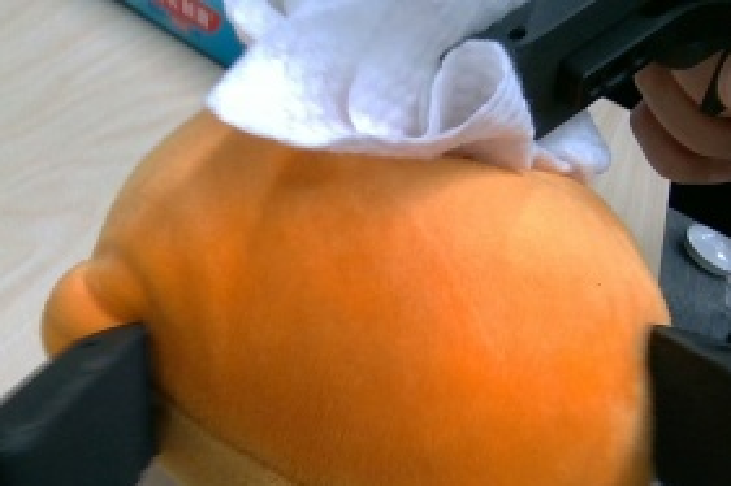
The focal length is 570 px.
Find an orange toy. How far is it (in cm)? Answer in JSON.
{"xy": [399, 307], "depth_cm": 7.6}
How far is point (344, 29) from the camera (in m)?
0.089
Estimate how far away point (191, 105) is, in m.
0.273
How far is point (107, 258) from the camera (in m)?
0.088
